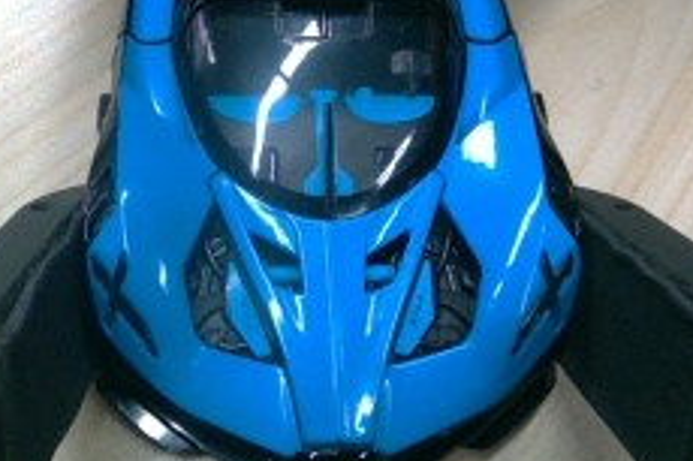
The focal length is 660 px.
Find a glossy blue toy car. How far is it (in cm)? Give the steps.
Location: (332, 224)
Opposite edges: (97, 161), (558, 161)
Apparent size = 558 − 97 = 461 px
Physical size ≈ 6.0 cm
Distance from the camera = focal length × physical size ÷ apparent size = 660 × 6.0 ÷ 461 = 8.6 cm
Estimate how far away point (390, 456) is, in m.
0.075
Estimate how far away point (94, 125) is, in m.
0.126
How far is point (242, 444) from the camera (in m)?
0.075
